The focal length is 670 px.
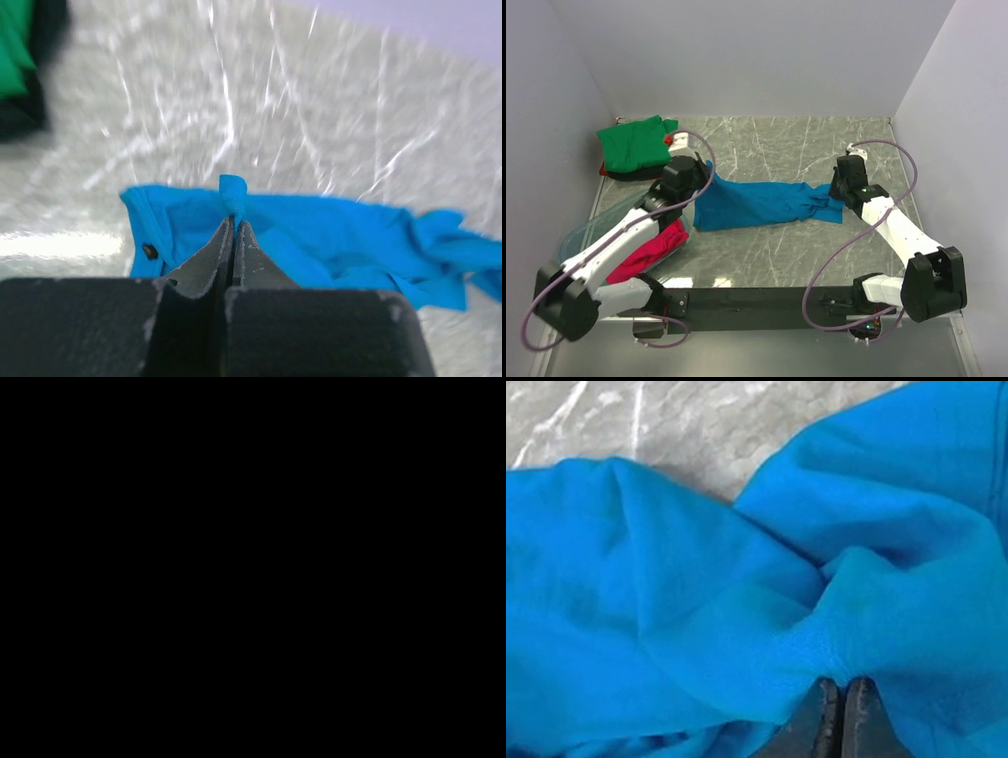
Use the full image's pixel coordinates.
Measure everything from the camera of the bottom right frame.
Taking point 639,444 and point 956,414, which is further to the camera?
point 639,444

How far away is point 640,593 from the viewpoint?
0.785 ft

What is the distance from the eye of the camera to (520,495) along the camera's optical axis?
278mm

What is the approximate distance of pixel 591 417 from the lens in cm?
27.8

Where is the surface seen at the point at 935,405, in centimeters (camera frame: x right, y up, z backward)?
(6.3, 5.8, -23.1)

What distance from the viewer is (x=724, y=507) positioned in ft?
0.809

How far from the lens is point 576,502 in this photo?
0.885 feet

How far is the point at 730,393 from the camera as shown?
262mm

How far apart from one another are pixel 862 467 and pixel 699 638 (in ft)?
0.275

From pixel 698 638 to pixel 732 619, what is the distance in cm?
1.4

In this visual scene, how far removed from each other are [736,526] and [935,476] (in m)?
0.073

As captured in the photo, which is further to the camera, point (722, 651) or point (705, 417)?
point (705, 417)

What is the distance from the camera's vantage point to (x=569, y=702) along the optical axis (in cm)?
27.0

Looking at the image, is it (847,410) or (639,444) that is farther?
(639,444)

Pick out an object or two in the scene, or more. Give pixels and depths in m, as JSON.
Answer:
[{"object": "blue t-shirt", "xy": [567, 582], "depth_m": 0.272}]

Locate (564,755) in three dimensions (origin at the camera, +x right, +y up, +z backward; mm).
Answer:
(-74, -73, -271)

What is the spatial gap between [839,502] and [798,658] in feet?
0.292

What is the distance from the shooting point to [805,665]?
0.497 ft
